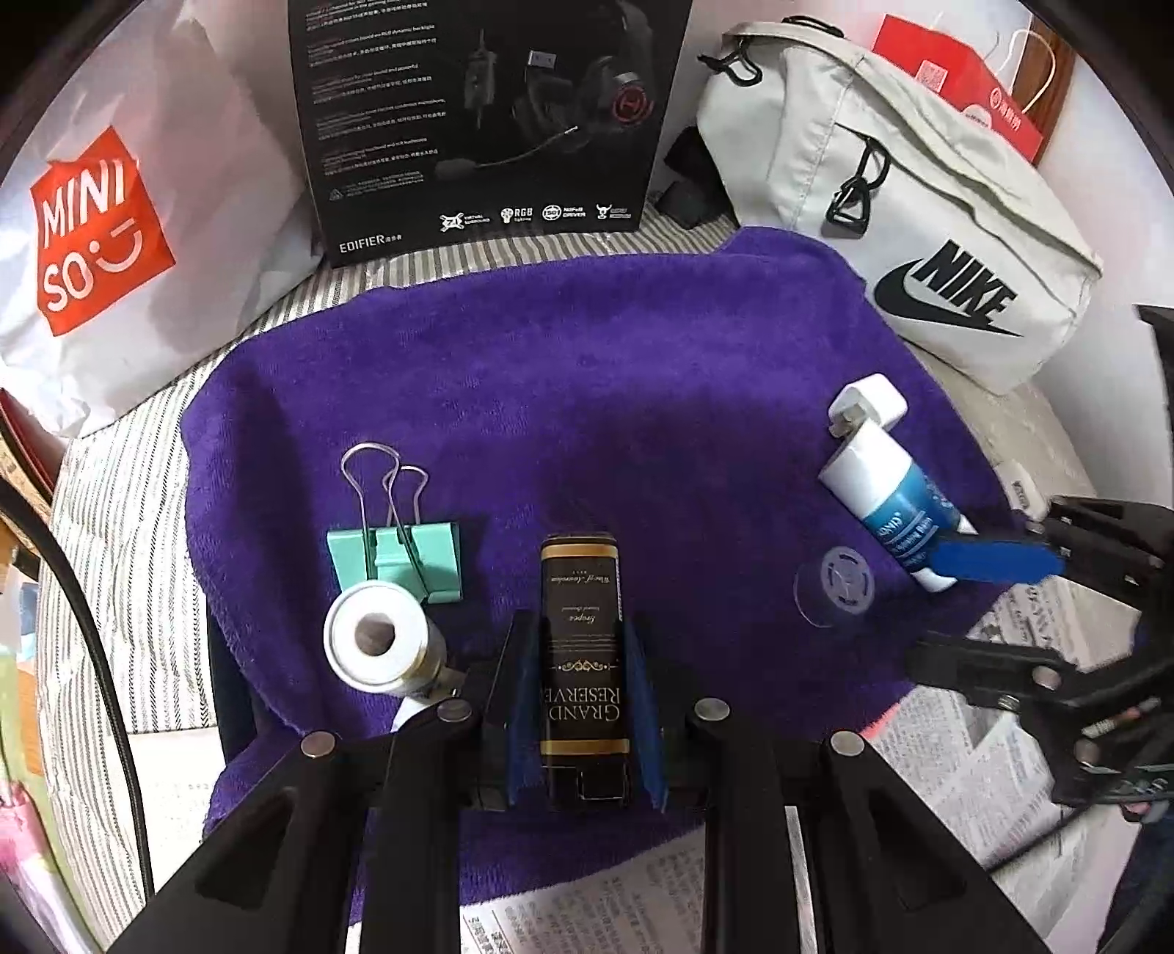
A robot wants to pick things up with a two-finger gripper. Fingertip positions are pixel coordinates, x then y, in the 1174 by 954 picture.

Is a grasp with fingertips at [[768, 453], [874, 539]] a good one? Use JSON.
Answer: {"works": false, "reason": "misses"}

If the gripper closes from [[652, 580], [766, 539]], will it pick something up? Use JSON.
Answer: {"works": false, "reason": "misses"}

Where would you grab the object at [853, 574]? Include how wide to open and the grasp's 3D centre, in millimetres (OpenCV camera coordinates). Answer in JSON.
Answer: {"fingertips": [[800, 537], [853, 648]], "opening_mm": 48, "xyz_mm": [93, 31, 150]}

